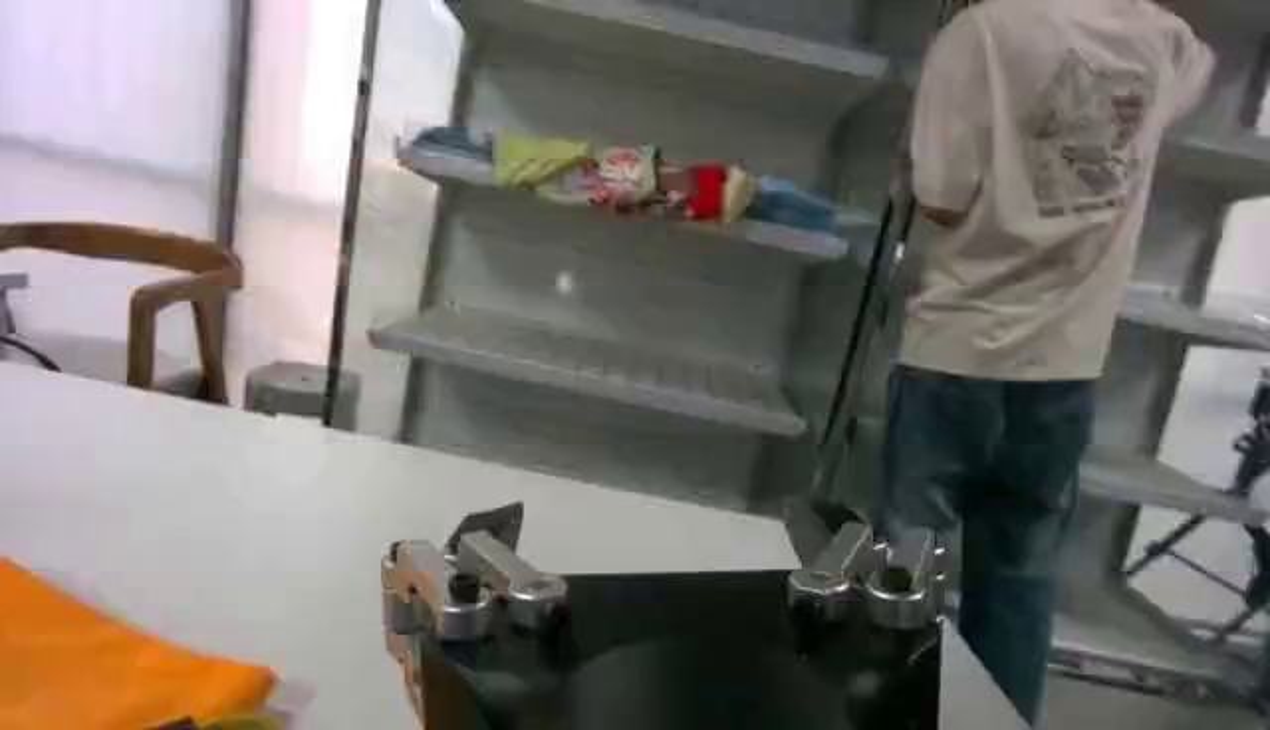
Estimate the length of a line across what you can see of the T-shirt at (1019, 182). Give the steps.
True size ~ 38.8 cm
Edges: (913, 167), (1147, 201)
Size in the image = sqrt((1147 - 913)**2 + (201 - 167)**2) = 236 px
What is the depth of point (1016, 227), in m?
1.017
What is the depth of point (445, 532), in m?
0.489
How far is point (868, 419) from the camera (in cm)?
124.0
